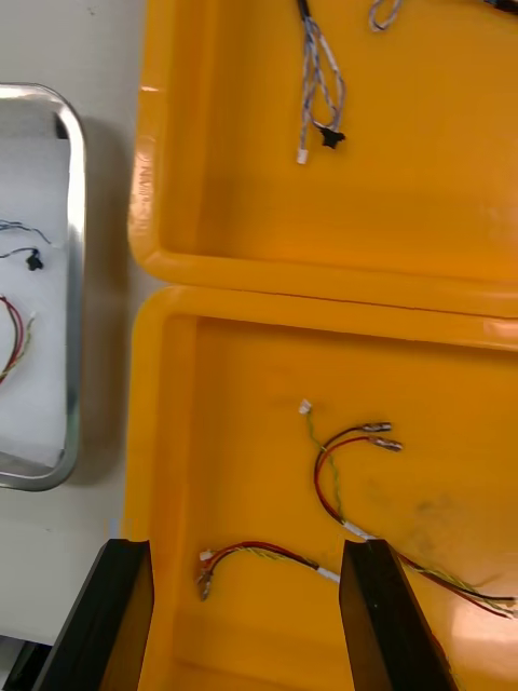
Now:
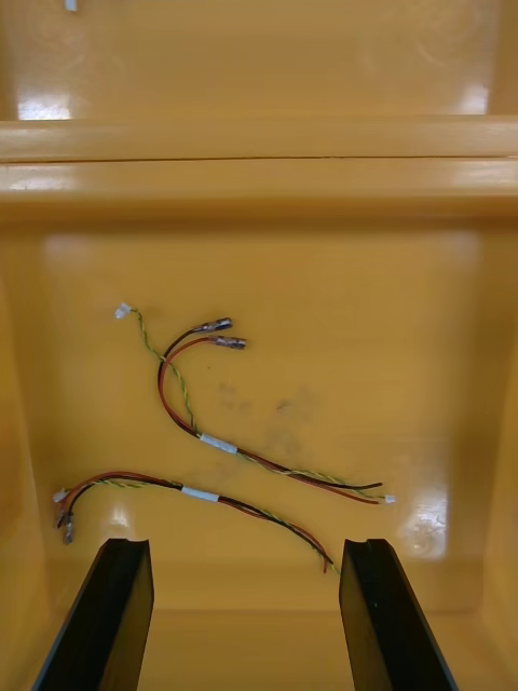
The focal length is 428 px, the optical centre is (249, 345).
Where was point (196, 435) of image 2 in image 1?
[341, 522]
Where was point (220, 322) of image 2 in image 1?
[382, 425]
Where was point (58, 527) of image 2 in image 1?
[198, 583]
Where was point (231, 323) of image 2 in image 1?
[391, 427]
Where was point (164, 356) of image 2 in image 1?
[324, 447]
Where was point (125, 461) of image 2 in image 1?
[271, 534]
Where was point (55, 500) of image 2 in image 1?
[201, 559]
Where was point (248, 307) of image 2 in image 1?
[408, 415]
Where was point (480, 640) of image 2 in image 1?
out of view
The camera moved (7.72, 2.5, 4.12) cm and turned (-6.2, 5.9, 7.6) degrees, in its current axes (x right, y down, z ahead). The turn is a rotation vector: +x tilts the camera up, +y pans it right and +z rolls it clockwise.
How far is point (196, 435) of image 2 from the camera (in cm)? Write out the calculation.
Match in image 1: (341, 522)
Lens distortion: small
With the camera's turn undone = (341, 522) rotated by (6.2, -5.9, -7.6) degrees = (312, 457)
Parallax in x = 312 - 196 = 116 px
Pixels from centre = 312 - 249 = 63 px
Depth = (focal length * move right - pixels from centre * move ahead) / parallax = (428 * 7.72 - 63 * 4.12) / 116 = (3304.16 - 259.56) / 116 = 3044.6 / 116 = 26.2 cm
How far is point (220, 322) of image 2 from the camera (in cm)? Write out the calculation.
Match in image 1: (382, 425)
Lens distortion: small
With the camera's turn undone = (382, 425) rotated by (6.2, -5.9, -7.6) degrees = (340, 362)
Parallax in x = 340 - 220 = 120 px
Pixels from centre = 340 - 249 = 91 px
Depth = (focal length * move right - pixels from centre * move ahead) / parallax = (428 * 7.72 - 91 * 4.12) / 120 = (3304.16 - 374.92) / 120 = 2929.24 / 120 = 24.4 cm
